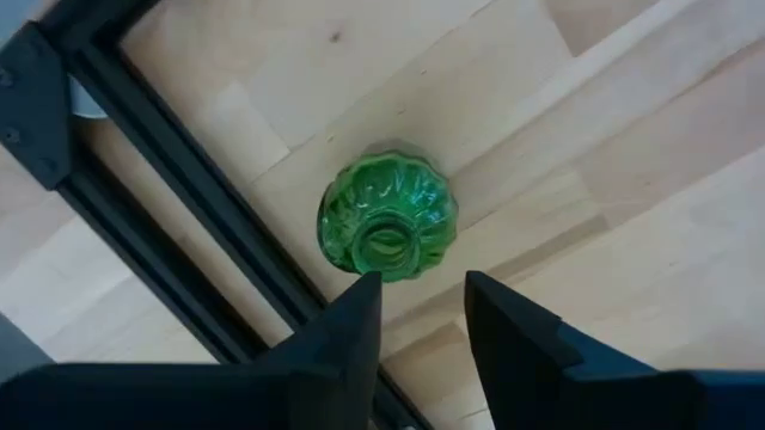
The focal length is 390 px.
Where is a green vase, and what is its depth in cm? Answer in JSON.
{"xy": [386, 222], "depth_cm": 16.1}
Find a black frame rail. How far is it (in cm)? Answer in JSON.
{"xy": [62, 45], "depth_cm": 19.4}
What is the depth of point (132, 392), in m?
0.035
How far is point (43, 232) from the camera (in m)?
0.244
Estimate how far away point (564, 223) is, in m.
0.225
